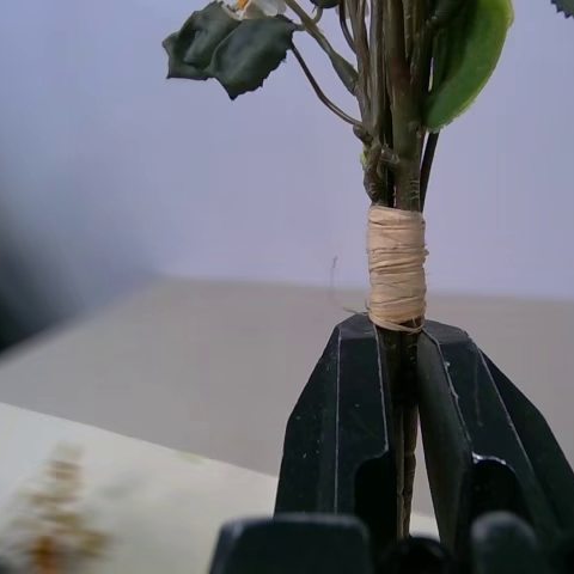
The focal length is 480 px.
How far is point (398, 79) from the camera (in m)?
0.087
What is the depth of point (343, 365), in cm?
7.4
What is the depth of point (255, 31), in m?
0.107
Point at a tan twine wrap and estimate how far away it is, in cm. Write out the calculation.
Location: (396, 267)
Opposite edges: (397, 209), (397, 330)
Size in the image = 330 − 209 = 121 px
True size ≈ 2.3 cm
Depth = focal length × true size ÷ size in the image = 480 × 2.3 ÷ 121 = 9.1 cm
